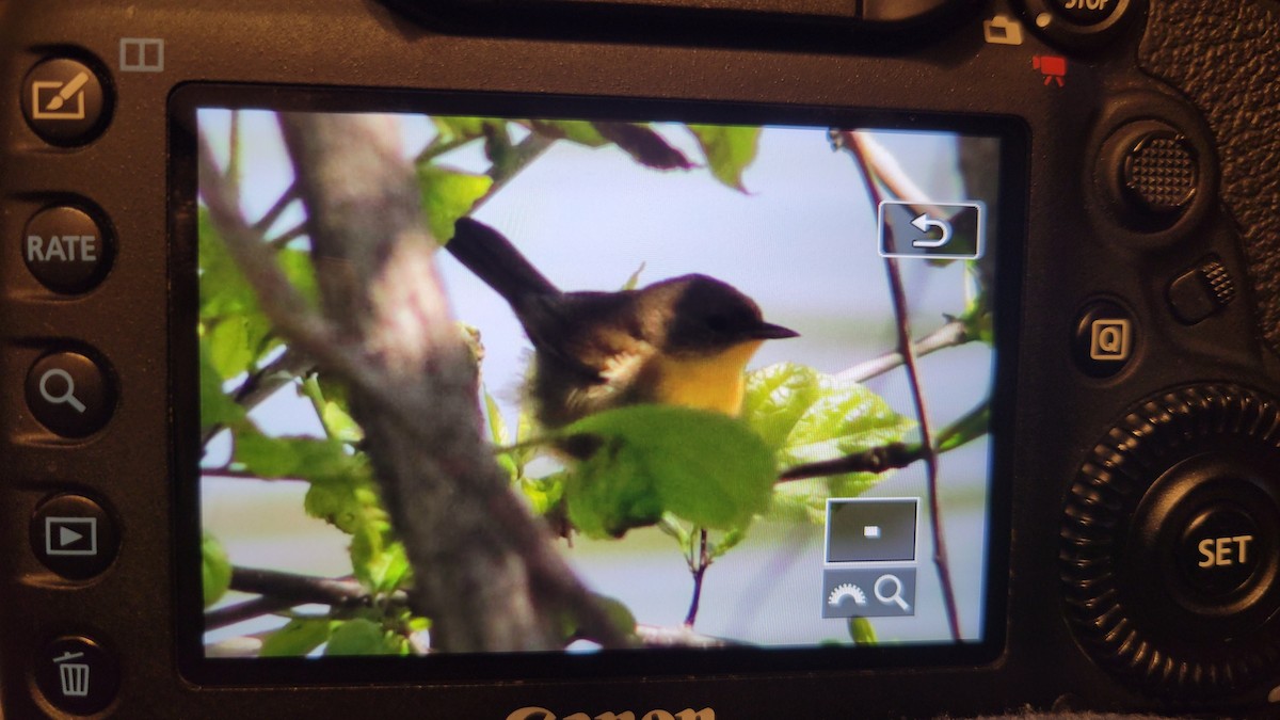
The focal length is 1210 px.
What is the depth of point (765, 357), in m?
0.102
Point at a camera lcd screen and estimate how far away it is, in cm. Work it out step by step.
Pixel: (667, 500)
Edges: (174, 390), (1006, 371)
Span in pixels = sqrt((1006 - 174)**2 + (390 - 371)**2) = 832 px
Actual span ~ 7.0 cm
Depth = focal length * actual span / span in pixels = 1210 * 7.0 / 832 = 10.2 cm
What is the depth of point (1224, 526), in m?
0.104
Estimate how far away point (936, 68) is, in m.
0.102
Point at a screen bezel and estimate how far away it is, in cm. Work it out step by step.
Pixel: (559, 660)
Edges: (169, 390), (1013, 384)
Span in pixels = sqrt((1013 - 169)**2 + (390 - 384)**2) = 844 px
Actual span ~ 7.1 cm
Depth = focal length * actual span / span in pixels = 1210 * 7.1 / 844 = 10.2 cm
